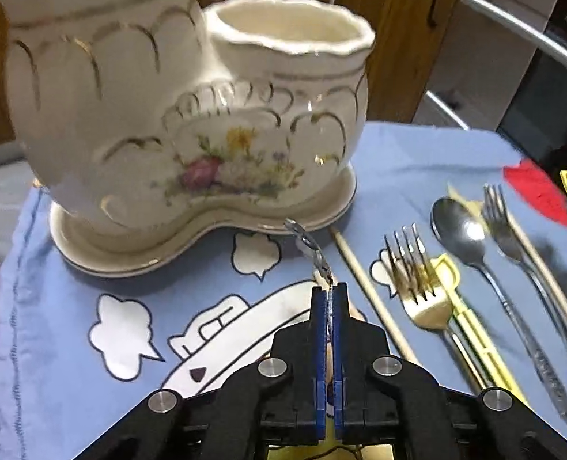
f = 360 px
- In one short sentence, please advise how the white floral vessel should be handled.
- It should be handled gently, as it appears to be ceramic and could chip or break.
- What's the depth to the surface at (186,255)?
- 20 centimetres
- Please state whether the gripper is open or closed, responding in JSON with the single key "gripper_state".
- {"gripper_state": "closed"}
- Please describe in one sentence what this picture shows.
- A black gripper is positioned over a blue cloth with cartoon-style prints, near a white ceramic vessel decorated with flowers and several utensils, including forks and a spoon.
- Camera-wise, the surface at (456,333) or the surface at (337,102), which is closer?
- The surface at (337,102)
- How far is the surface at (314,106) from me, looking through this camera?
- 14 centimetres
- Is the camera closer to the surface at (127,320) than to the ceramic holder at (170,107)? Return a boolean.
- False
